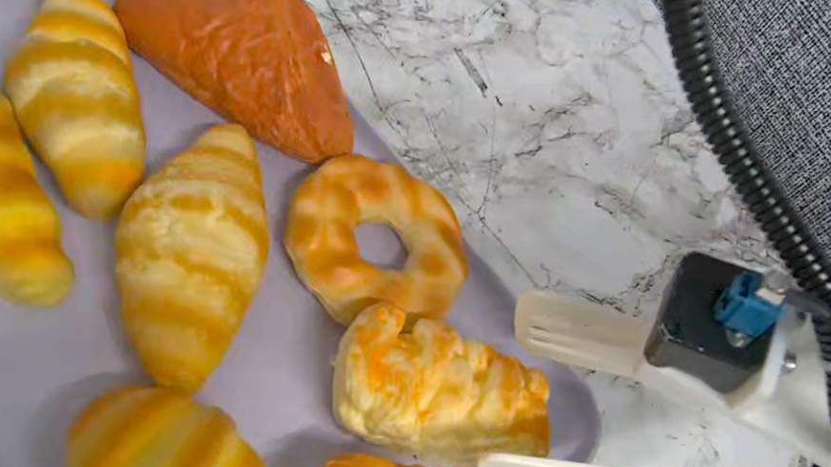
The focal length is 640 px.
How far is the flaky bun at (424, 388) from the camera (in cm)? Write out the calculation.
Real size ≈ 11.1 cm
Opposite edges: (336, 356), (550, 434)
Size in pixels = sqrt((550 - 336)^2 + (434 - 356)^2) = 228 px
Depth = focal length * real size / size in pixels = 640 * 11.1 / 228 = 31.2 cm
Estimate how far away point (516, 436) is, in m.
0.31
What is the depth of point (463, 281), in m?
0.36
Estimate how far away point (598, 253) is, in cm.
45.5
